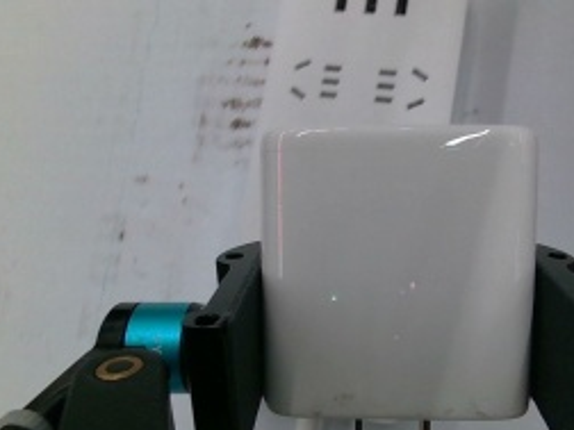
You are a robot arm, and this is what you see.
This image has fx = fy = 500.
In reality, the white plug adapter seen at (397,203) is 1.9 inches wide.
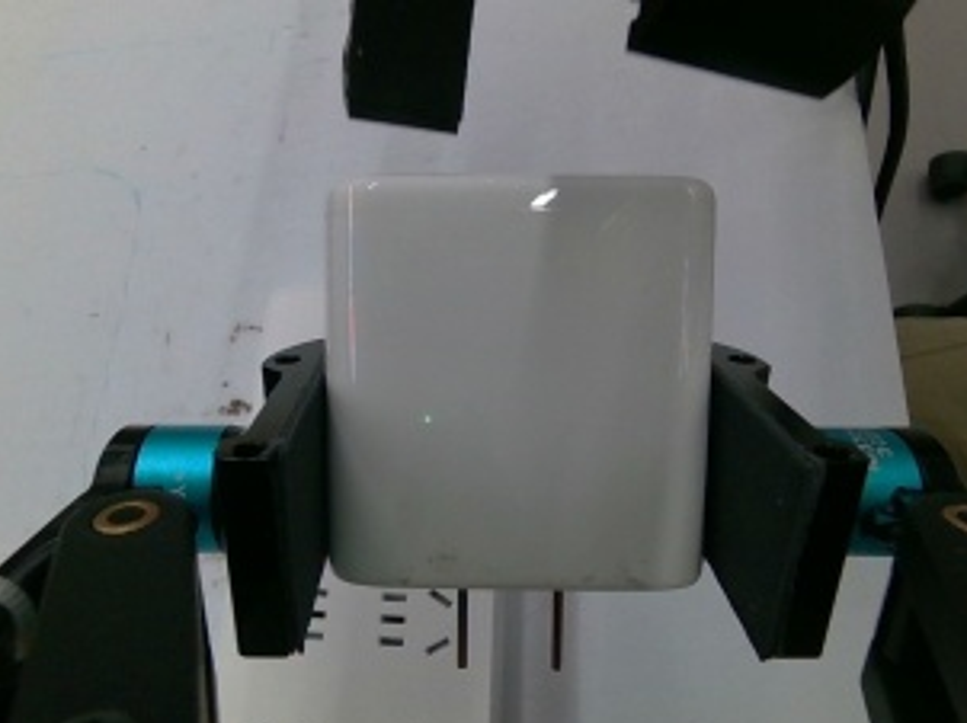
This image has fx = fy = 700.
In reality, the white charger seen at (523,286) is 1.9 inches wide.
